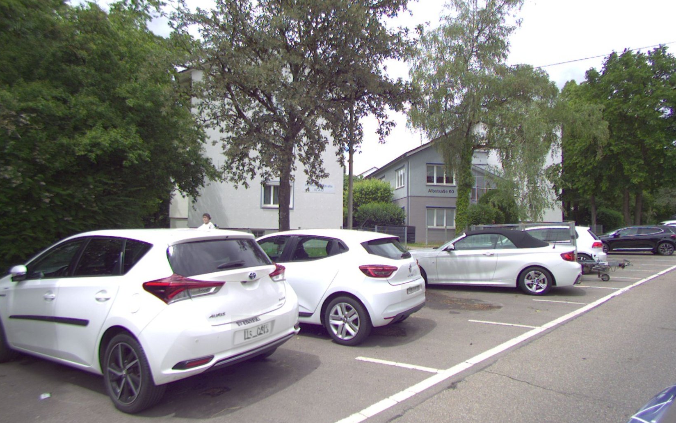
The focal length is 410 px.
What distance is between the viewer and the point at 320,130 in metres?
9.38

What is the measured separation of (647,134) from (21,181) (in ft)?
122

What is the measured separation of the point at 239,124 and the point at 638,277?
11.5 m

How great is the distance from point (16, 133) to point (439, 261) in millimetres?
11506

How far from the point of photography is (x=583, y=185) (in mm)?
33673

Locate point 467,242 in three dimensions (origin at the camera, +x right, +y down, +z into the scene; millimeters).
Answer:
(3074, 703, 9831)

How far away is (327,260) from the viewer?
5.42 metres

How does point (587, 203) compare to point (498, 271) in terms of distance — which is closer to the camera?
point (498, 271)

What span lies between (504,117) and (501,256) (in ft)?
55.7

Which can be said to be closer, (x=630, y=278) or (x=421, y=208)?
(x=630, y=278)

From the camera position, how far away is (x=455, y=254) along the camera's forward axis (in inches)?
380

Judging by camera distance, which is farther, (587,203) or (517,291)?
(587,203)

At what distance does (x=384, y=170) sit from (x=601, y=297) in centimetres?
3237

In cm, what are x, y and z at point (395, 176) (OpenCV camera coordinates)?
(511, -298, 3676)

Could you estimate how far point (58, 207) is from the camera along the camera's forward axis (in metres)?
10.7

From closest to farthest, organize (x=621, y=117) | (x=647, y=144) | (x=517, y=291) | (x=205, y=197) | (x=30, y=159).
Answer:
(x=517, y=291) → (x=30, y=159) → (x=205, y=197) → (x=621, y=117) → (x=647, y=144)

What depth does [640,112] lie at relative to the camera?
100.0 ft

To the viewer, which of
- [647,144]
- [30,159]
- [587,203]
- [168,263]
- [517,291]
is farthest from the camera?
[587,203]

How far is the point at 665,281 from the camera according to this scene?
1068cm

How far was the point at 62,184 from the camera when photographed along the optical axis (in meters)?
10.7

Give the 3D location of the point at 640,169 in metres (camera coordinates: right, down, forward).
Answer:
(22.07, -2.92, 30.97)

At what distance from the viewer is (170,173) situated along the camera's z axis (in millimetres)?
12786

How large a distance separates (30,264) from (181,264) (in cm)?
247
